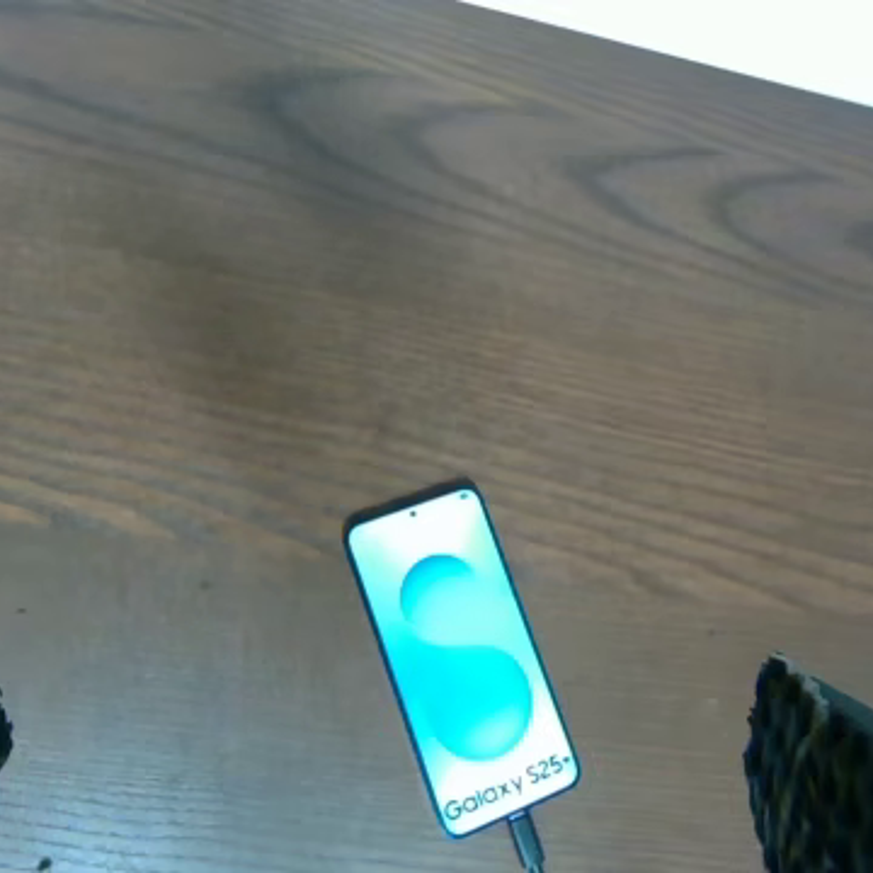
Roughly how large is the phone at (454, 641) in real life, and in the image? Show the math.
Actual size ≈ 16.2 cm
Edges: (404, 498), (515, 811)
Size in the image = √((515 - 404)² + (811 - 498)²) = 332 px
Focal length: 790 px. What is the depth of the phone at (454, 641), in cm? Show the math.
Distance = focal length × actual size / size in the image = 790 × 16.2 / 332 = 38.5 cm
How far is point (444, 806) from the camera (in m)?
0.38
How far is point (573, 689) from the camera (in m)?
0.41
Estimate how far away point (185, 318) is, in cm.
41.0
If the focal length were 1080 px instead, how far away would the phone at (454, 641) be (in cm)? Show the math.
Distance = focal length × actual size / size in the image = 1080 × 16.2 / 332 = 52.7 cm
